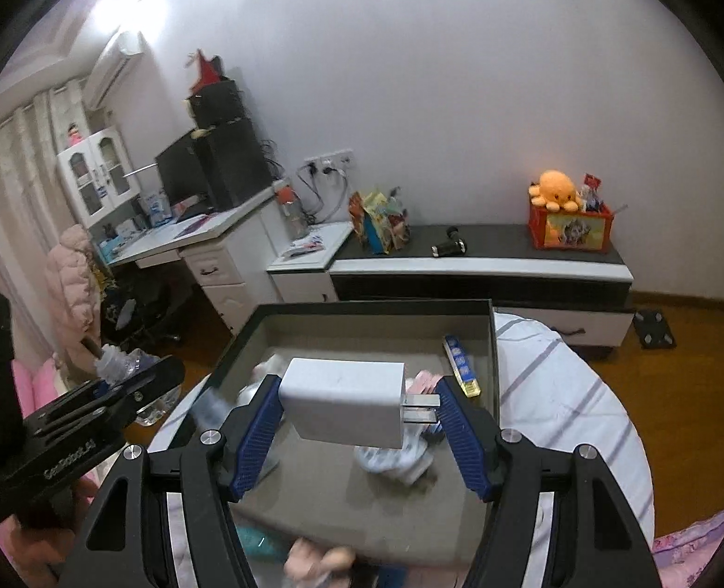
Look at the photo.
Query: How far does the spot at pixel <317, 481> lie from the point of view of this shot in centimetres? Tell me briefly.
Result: Roughly 21.1 cm from the viewpoint.
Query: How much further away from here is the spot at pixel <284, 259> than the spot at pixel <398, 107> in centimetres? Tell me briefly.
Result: Approximately 27.4 cm.
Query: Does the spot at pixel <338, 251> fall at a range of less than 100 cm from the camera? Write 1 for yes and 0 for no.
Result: 0
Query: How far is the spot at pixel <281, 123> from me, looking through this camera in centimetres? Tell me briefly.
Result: That's 115.5 cm.
